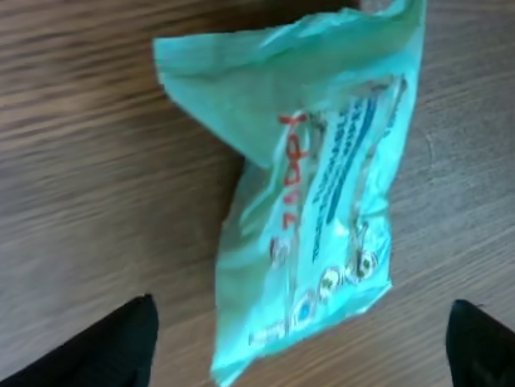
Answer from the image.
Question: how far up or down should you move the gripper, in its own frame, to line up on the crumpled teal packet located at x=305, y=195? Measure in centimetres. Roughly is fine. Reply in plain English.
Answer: The TCP, moving up or down in the gripper's own frame to center on the crumpled teal packet located at x=305, y=195, needs to go 2 cm up.

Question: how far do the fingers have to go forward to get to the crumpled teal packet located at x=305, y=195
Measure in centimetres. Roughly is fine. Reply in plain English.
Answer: Moving straight along its axis, the tool tip reaches the level of the crumpled teal packet located at x=305, y=195 after 2 cm.

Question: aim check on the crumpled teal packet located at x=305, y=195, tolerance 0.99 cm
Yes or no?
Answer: No

